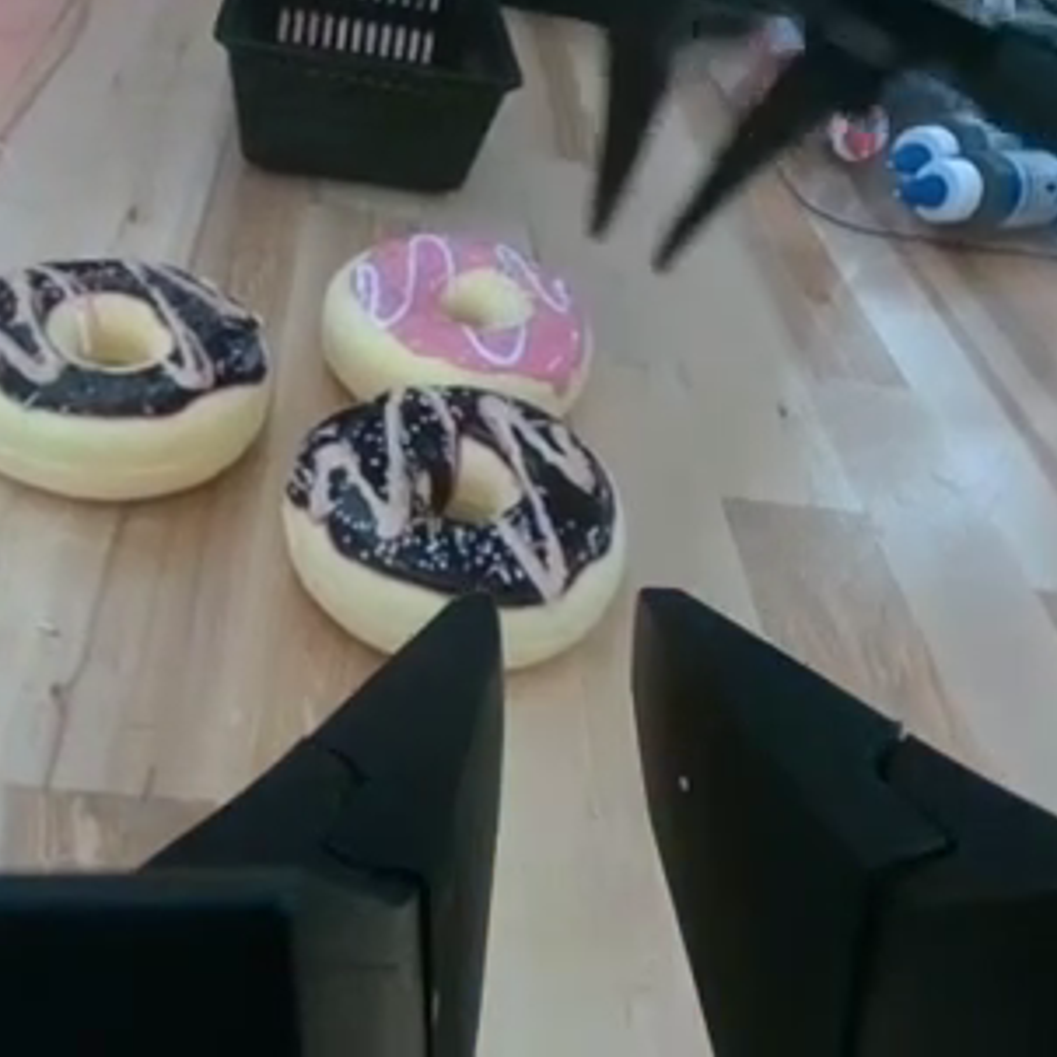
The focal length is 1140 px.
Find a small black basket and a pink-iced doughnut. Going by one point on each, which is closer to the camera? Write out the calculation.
Small black basket: pixel (372, 89), depth ≈ 41.5 cm
Pink-iced doughnut: pixel (442, 306), depth ≈ 35.2 cm
Depths: 35.2 < 41.5
Answer: pink-iced doughnut
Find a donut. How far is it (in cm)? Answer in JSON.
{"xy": [106, 351], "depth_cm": 29.6}
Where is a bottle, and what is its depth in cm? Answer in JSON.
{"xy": [995, 187], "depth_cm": 51.2}
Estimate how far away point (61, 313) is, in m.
0.293
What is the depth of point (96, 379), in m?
0.275
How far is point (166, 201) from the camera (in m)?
0.414
